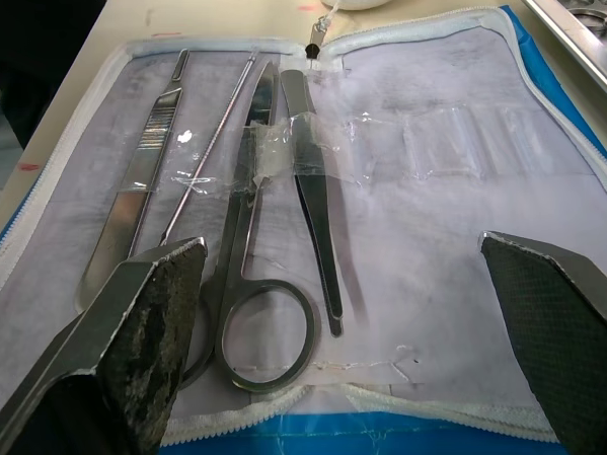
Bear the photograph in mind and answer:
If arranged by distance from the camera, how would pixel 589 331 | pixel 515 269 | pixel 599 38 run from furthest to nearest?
1. pixel 599 38
2. pixel 515 269
3. pixel 589 331

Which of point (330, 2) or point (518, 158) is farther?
point (330, 2)

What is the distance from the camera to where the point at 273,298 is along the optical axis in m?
0.101

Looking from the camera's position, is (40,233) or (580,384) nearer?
(580,384)

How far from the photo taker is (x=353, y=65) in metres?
0.164

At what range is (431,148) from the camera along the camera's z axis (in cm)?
12.7

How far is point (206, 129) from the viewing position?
14.3 centimetres

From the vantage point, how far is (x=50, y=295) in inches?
4.06

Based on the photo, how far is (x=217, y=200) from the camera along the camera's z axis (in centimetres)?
12.1

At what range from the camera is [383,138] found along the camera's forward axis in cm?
13.2

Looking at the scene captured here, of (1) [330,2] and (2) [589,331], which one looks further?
(1) [330,2]

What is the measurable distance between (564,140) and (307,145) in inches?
3.25

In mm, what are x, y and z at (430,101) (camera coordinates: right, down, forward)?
(47, -46, 145)

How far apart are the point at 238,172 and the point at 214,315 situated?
4.9cm

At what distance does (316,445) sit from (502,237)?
63mm

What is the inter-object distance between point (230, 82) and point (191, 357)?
11.4 cm

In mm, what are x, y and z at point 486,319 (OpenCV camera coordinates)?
(44, 22, 93)

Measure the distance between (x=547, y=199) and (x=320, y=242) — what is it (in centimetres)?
6.7

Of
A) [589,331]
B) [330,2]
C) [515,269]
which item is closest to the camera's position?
[589,331]

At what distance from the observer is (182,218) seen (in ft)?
0.388

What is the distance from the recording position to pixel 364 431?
0.081 m

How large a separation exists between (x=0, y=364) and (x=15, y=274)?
0.025 meters

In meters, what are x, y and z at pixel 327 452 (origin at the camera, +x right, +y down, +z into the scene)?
(0.005, 0.045, 0.079)
